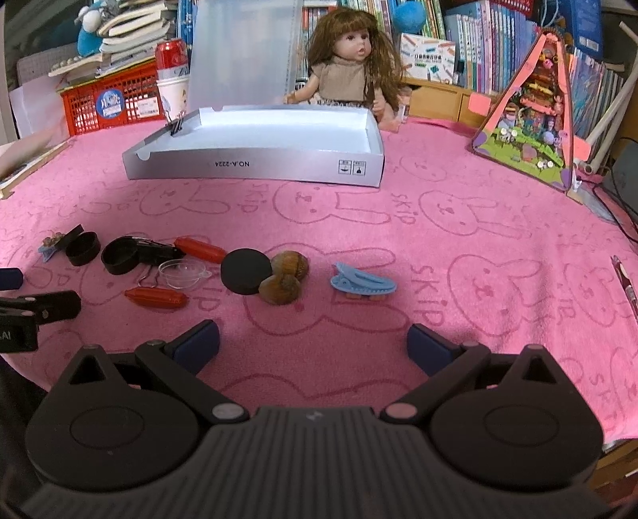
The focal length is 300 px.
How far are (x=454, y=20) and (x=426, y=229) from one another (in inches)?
21.03

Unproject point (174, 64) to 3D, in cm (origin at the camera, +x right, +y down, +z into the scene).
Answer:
(-27.2, -36.5, 43.6)

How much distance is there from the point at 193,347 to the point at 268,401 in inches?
1.87

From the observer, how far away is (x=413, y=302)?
0.18 m

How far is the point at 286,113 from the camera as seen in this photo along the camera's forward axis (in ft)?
1.46

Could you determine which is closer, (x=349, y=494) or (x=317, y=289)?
(x=349, y=494)

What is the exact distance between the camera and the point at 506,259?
21.0 cm

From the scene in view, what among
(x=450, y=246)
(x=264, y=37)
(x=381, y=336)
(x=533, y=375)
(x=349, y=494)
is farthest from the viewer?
(x=264, y=37)

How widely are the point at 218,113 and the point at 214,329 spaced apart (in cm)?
44.3

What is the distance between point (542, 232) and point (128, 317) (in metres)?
0.37

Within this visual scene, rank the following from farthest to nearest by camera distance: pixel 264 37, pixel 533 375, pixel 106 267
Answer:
pixel 264 37 > pixel 106 267 > pixel 533 375

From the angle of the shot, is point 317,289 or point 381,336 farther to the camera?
point 317,289

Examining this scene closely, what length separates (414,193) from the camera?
0.945 ft

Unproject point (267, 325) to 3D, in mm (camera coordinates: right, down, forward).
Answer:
(-27, 39, 161)

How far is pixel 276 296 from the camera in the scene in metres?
0.17

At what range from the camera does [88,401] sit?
0.05 metres

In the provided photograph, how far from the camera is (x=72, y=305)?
0.481 ft

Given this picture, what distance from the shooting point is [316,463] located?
0.04 meters

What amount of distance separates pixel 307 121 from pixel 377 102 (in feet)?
0.39

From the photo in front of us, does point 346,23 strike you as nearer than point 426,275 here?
No

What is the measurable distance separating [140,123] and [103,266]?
1.712 ft

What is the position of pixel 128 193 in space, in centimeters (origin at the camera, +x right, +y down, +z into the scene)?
(-20.8, -6.9, 27.8)

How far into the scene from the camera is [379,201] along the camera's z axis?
270 mm
